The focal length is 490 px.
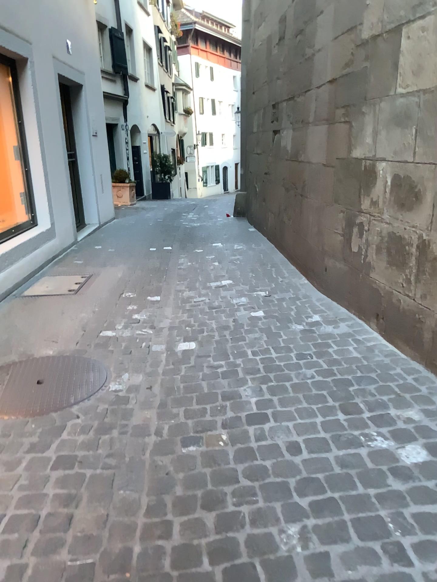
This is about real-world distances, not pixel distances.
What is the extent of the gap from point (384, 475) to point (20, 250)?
374 centimetres

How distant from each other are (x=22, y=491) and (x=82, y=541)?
14.3 inches

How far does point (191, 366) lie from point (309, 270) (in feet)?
6.15

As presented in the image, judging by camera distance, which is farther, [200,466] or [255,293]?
[255,293]

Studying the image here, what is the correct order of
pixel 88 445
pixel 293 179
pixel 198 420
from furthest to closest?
pixel 293 179 > pixel 198 420 > pixel 88 445

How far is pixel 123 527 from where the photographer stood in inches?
63.1

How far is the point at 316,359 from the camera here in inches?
106

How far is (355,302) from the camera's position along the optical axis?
3.28 meters

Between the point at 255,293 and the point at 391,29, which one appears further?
the point at 255,293

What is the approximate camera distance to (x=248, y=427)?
2.10 m

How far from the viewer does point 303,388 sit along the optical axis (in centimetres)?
238

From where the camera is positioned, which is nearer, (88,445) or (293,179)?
(88,445)

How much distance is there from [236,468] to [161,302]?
2143mm

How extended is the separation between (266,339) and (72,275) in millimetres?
2392

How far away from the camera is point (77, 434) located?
212 cm

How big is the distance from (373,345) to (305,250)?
172 cm

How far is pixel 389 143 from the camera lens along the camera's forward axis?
2.74 meters

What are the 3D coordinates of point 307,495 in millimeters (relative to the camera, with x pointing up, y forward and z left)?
(-727, 1677, -309)

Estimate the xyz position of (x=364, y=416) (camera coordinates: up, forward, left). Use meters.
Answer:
(-0.57, 2.11, -0.64)

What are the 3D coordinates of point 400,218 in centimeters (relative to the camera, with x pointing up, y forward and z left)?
(36, 267, -100)

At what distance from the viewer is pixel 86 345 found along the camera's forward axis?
309cm

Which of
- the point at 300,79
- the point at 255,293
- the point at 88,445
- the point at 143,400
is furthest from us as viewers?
the point at 300,79

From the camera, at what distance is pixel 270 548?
4.84 ft
